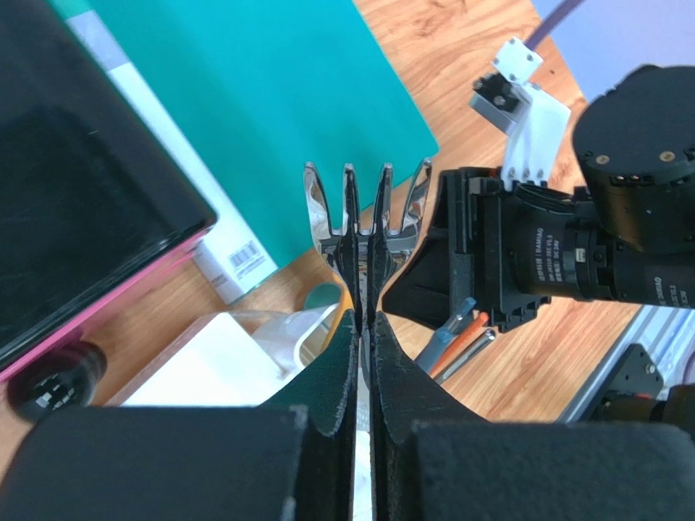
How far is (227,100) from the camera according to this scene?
37.8cm

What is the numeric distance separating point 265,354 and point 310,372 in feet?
0.636

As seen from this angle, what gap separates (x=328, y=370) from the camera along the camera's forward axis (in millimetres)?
97

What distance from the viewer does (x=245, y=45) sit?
1.274ft

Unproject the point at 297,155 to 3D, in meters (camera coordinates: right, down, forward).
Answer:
(-0.041, -0.088, 0.398)

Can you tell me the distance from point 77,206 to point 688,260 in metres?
0.258

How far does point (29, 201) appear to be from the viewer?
0.172 meters

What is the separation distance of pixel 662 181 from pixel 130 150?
20.2cm

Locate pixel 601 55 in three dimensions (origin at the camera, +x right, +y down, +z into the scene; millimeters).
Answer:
(312, -252, 560)

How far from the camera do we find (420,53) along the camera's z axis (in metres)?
0.487

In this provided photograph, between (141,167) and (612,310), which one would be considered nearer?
(141,167)

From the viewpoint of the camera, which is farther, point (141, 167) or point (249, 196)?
point (249, 196)

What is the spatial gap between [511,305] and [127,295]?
0.260 meters

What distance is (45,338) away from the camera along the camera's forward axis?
0.567 ft

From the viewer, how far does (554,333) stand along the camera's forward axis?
513 millimetres

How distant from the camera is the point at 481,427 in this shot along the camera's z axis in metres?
0.032

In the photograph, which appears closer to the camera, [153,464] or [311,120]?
[153,464]
